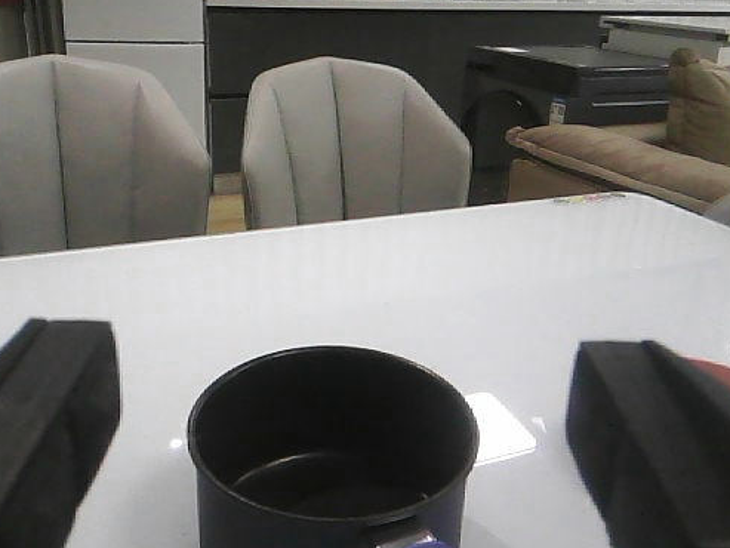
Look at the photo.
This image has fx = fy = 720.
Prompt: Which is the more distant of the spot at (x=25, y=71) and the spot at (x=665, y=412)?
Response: the spot at (x=25, y=71)

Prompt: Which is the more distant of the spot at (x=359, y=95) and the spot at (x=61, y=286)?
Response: the spot at (x=359, y=95)

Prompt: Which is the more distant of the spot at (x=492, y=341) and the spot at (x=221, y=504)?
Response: the spot at (x=492, y=341)

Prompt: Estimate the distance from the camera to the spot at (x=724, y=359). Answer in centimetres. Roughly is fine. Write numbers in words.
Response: seventy centimetres

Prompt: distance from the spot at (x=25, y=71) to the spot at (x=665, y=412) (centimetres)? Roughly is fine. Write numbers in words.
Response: one hundred thirty-seven centimetres

